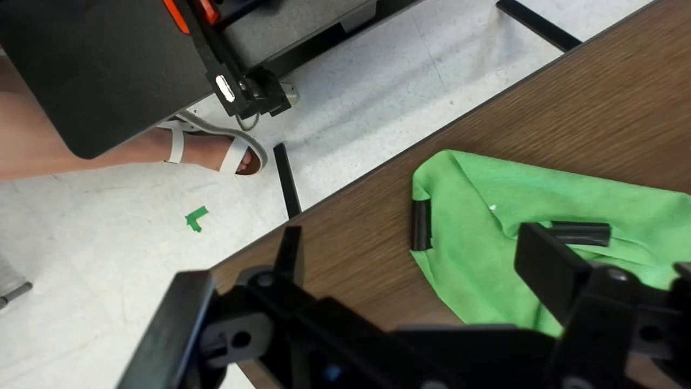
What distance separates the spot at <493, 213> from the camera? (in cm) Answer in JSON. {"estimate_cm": 33.6}
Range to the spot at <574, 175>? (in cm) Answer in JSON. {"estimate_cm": 31.3}
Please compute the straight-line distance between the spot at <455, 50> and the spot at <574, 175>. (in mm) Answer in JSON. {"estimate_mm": 772}
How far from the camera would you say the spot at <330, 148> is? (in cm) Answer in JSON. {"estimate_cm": 110.2}
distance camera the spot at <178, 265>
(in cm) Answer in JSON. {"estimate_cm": 124.2}
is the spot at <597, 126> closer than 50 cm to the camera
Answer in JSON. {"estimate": true}
